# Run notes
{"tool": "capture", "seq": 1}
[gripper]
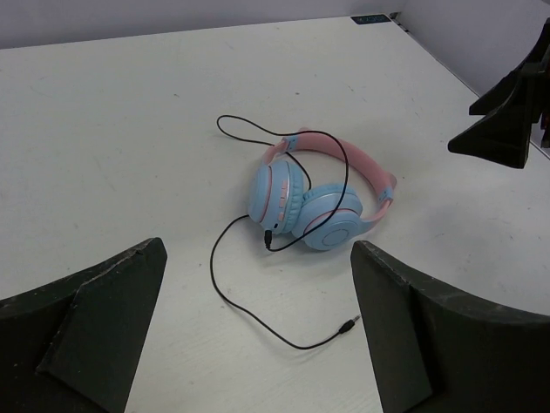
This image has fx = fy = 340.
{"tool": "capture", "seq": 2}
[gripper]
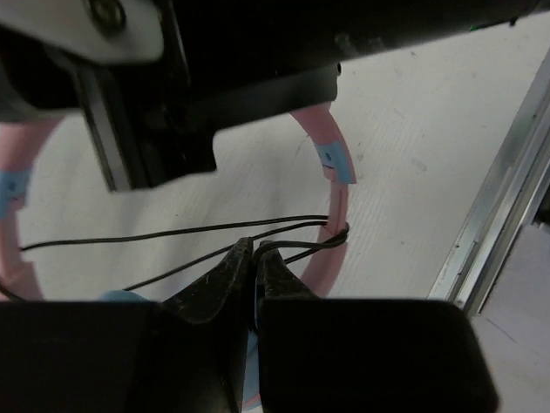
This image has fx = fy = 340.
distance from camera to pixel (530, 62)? 0.299 m
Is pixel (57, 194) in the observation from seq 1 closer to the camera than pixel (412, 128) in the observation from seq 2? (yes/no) no
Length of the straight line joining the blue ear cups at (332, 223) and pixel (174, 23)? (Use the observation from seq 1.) 0.504 m
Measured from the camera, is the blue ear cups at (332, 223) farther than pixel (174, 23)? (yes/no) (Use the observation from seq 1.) no
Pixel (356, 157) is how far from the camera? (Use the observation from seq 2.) 0.290 m
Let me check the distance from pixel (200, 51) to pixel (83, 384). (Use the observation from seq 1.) 0.620 m
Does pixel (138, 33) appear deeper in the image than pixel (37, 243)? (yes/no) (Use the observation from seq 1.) yes
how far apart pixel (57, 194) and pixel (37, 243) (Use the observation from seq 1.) 0.065 m
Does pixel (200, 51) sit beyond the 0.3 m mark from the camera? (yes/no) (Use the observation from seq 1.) yes
